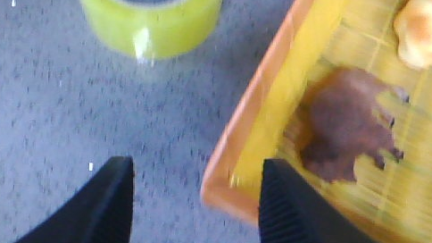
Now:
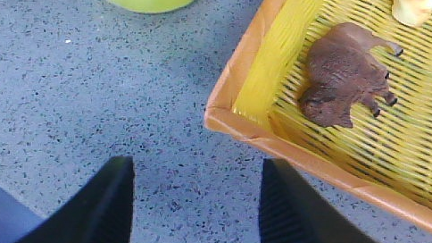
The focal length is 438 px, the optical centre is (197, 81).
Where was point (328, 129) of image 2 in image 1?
[331, 183]
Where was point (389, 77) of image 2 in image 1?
[394, 124]
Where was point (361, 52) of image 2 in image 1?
[366, 104]
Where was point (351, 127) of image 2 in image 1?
[354, 182]
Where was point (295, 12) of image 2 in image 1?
[297, 62]
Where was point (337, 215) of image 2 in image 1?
on the gripper
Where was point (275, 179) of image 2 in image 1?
on the gripper
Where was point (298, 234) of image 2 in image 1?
on the gripper
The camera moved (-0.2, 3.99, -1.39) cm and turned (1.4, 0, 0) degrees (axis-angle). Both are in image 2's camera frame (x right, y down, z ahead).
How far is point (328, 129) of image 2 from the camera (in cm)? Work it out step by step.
Same point in image 1: (331, 183)
Lens distortion: small
Without the rotation = (331, 183) rotated by (-1.4, 0, 0) degrees = (332, 194)
Disparity in y = 194 − 129 = 65 px
Pixels from centre = 194 − 81 = 113 px
Depth = (focal length × move down − pixels from centre × move ahead) / disparity = (438 × 3.99 − 113 × (-1.39)) / 65 = (1747.62 − (-157.07)) / 65 = 1904.69 / 65 = 29.3 cm
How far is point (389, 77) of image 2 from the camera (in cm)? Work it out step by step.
Same point in image 1: (394, 124)
Lens distortion: small
Without the rotation = (394, 124) rotated by (-1.4, 0, 0) degrees = (395, 135)
Disparity in y = 135 − 77 = 58 px
Pixels from centre = 135 − 81 = 54 px
Depth = (focal length × move down − pixels from centre × move ahead) / disparity = (438 × 3.99 − 54 × (-1.39)) / 58 = (1747.62 − (-75.06)) / 58 = 1822.68 / 58 = 31.4 cm
